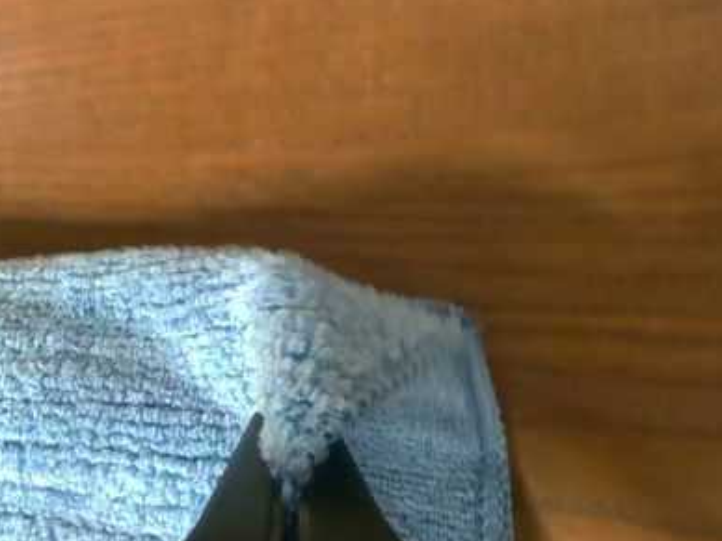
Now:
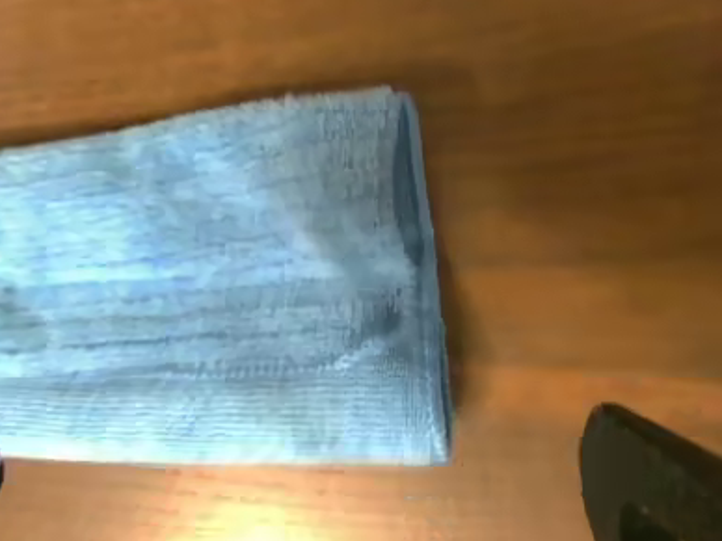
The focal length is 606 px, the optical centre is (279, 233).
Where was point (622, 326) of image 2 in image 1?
out of view
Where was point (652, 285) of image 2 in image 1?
out of view
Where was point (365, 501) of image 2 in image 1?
out of view
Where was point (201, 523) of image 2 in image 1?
out of view
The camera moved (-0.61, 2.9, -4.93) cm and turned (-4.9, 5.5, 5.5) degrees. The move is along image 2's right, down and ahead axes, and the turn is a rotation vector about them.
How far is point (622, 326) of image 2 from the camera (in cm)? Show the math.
Match in image 1: out of view, so can't triangulate
Estimated depth ≈ 16.6 cm
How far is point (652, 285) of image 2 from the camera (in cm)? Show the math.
Match in image 1: out of view, so can't triangulate
Estimated depth ≈ 16.5 cm
